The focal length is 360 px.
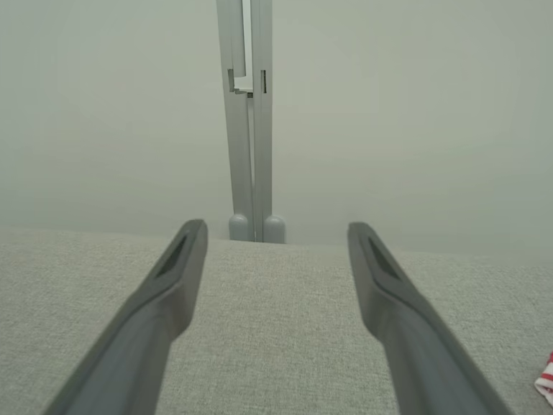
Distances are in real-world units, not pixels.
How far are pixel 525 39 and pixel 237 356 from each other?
55.5cm

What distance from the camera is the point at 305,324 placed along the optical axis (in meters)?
0.267

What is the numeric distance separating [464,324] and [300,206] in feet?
1.333

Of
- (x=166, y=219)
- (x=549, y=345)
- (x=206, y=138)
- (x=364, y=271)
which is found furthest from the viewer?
(x=166, y=219)

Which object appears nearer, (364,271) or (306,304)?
(364,271)

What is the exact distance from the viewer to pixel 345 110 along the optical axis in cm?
56.4

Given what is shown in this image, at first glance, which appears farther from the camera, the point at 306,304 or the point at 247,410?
the point at 306,304

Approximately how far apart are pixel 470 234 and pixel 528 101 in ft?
0.765

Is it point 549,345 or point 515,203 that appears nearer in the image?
point 549,345

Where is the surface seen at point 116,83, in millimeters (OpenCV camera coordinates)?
(-271, -212, 588)

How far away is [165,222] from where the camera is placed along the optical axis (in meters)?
0.709

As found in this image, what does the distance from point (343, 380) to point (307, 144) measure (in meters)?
0.432

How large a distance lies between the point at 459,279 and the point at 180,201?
19.87 inches

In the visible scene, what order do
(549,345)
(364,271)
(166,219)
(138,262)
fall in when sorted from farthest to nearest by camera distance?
(166,219) → (138,262) → (549,345) → (364,271)

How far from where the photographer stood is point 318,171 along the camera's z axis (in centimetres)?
61.8

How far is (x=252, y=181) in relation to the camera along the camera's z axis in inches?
25.43

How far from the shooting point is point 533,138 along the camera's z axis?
54.6cm

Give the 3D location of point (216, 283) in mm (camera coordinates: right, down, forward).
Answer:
(-52, 66, 308)

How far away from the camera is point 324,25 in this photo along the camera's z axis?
1.679ft

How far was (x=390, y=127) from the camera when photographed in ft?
1.860

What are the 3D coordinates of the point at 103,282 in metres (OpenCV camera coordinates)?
(-0.152, 0.066, 0.307)

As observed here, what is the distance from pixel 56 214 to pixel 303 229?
52.5 cm

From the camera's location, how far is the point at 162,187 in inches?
26.48
